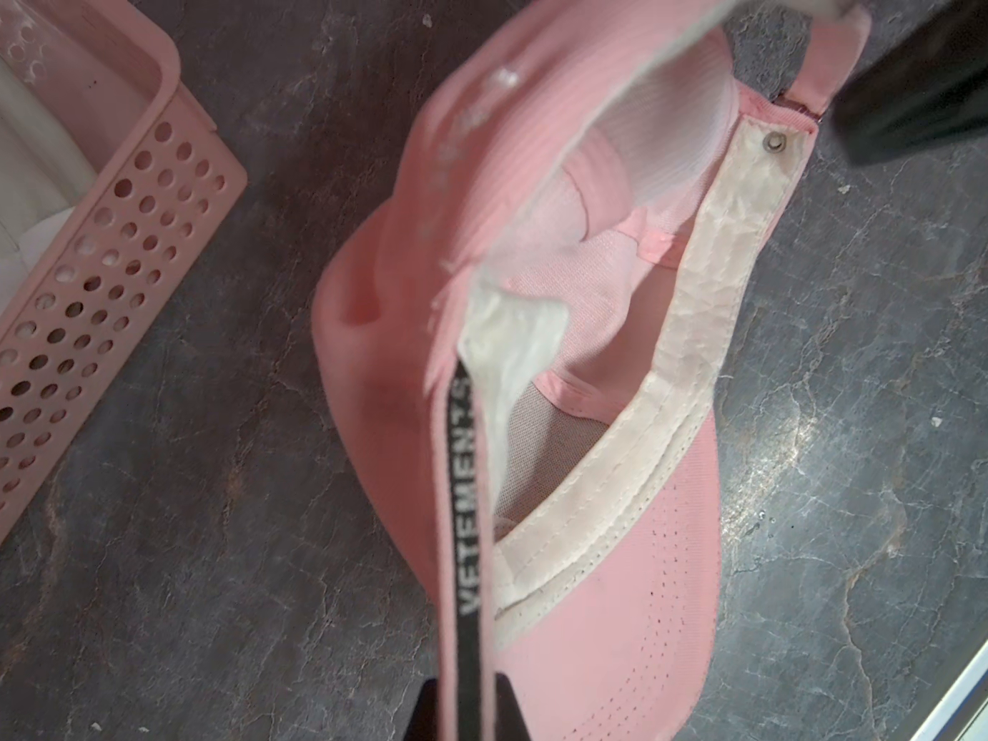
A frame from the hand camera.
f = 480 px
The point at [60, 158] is 3.9 centimeters above the table.
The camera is 27.1 centimeters above the table.
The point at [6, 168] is 6.2 centimeters above the table.
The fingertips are 17.5 centimeters off the table.
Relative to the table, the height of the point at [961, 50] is 20.8 centimeters.
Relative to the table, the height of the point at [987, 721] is 0.0 centimeters.
